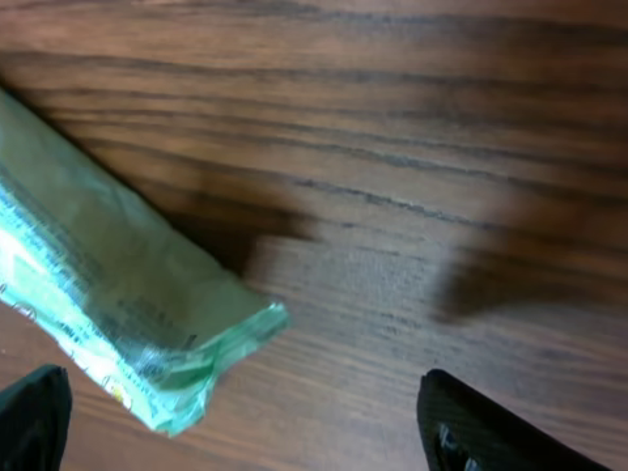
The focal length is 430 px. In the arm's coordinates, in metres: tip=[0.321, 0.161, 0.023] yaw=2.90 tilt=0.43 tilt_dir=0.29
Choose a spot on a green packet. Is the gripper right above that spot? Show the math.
Green packet: pixel (42, 229)
Going straight down, the gripper lands at: (293, 297)
Offset right in the picture ≈ -0.058 m
Offset up in the picture ≈ 0.023 m
Picture right, in the arm's axes = (cos(yaw), sin(yaw)) = (cos(2.90), sin(2.90)) = (-0.971, 0.239)
Picture up, in the arm's axes = (-sin(yaw), cos(yaw)) = (-0.239, -0.971)
Move = offset right × picture right + offset up × picture up = -0.058 × (-0.971, 0.239) + 0.023 × (-0.239, -0.971) = (0.051, -0.036) m
New position = tip + move = (0.321, 0.161) + (0.051, -0.036) = (0.372, 0.125) m
Distance to move = √(0.051² + (-0.036)²) = 0.062 m
Lined up (within 0.02 m)? 0.062 ≥ 0.02, so no
